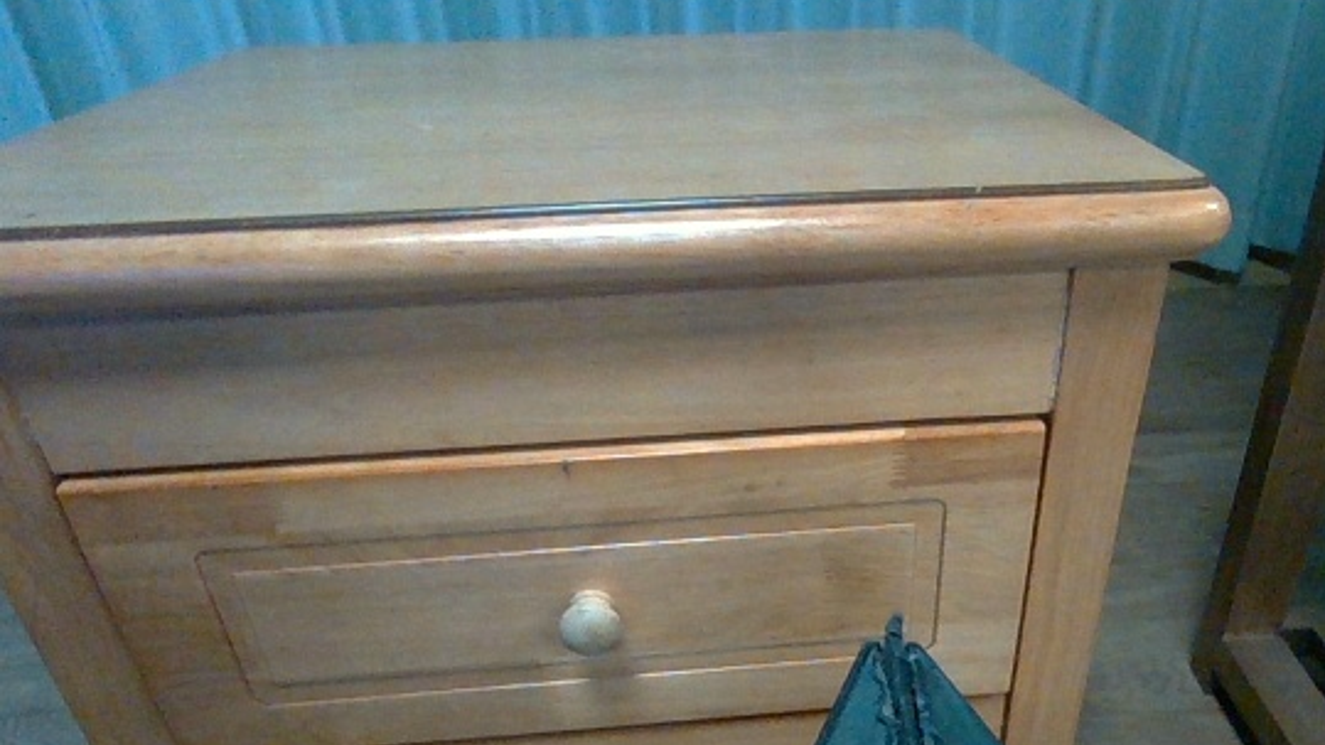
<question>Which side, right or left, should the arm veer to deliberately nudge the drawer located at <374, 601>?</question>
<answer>Left.</answer>
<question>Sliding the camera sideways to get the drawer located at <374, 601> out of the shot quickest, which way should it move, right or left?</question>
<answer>Right.</answer>
